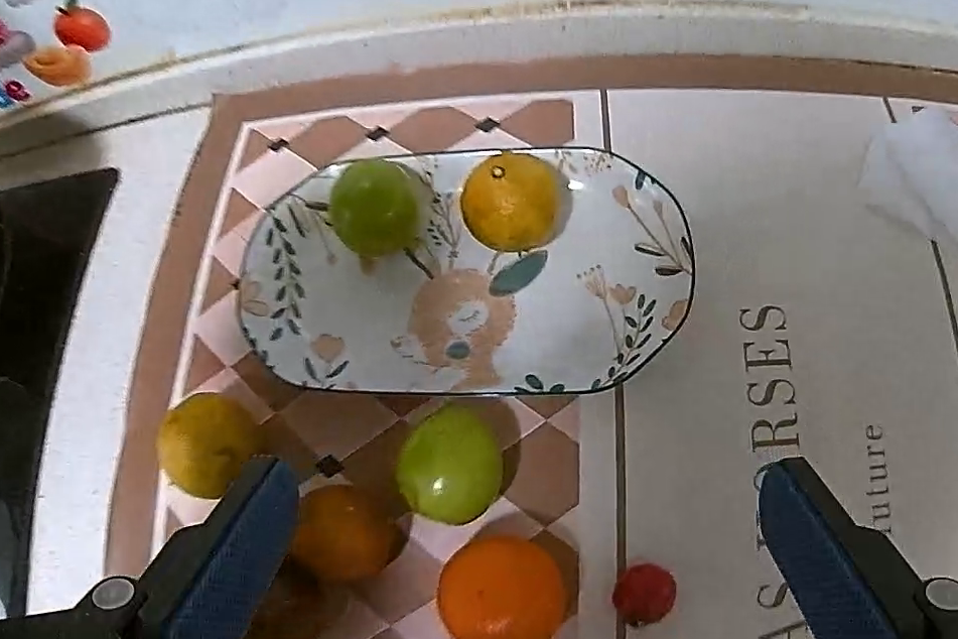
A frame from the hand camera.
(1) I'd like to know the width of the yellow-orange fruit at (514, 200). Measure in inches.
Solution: About 2.4 in.
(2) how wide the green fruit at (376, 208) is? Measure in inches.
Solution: About 2.2 in.
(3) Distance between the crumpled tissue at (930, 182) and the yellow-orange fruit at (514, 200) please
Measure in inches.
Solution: About 11.4 in.
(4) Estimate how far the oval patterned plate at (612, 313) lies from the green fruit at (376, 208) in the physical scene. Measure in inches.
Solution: About 5.9 in.
